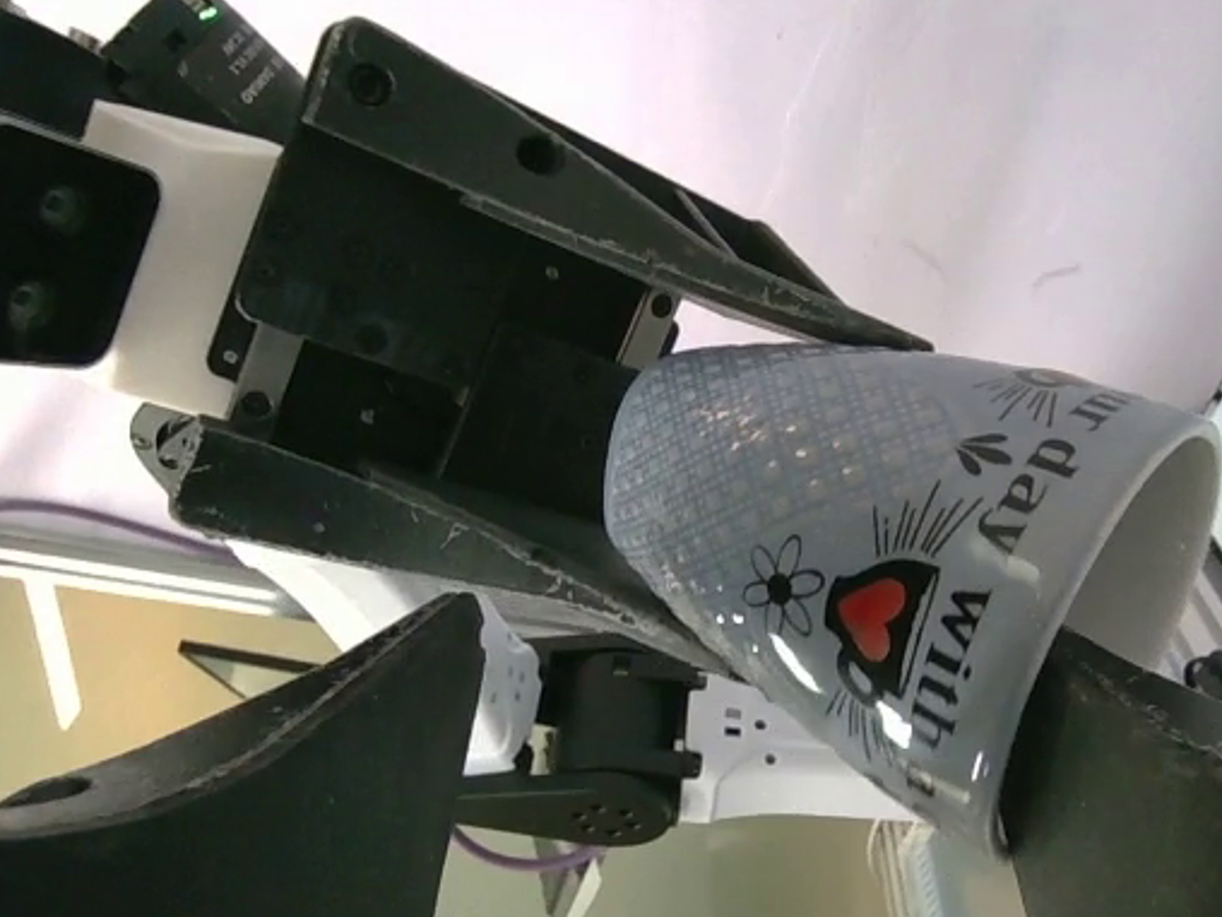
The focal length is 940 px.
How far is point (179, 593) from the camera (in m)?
0.773
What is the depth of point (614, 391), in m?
0.227
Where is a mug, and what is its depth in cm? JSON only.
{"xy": [876, 530], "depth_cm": 12.3}
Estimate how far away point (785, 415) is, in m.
0.144
